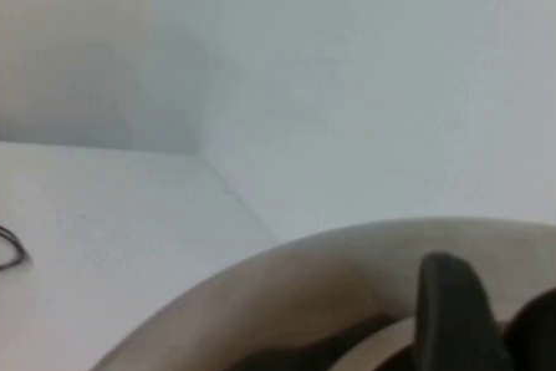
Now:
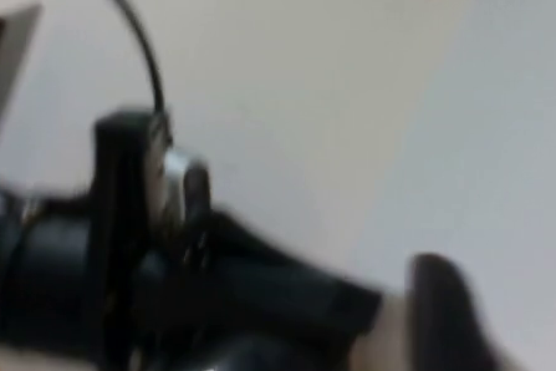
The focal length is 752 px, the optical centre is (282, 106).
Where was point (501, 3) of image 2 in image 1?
out of view
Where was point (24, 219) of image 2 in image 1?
moved
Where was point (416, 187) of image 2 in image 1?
out of view
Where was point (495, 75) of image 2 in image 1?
out of view
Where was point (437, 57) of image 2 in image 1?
out of view
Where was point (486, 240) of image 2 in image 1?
out of view
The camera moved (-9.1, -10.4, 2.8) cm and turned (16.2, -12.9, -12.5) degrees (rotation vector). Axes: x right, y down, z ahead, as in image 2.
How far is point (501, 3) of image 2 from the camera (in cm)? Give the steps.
Same point in image 1: out of view, so can't triangulate
Depth ~ 109.3 cm
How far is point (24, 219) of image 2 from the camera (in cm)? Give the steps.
Same point in image 1: it moved, so can't triangulate
Depth ~ 26.5 cm
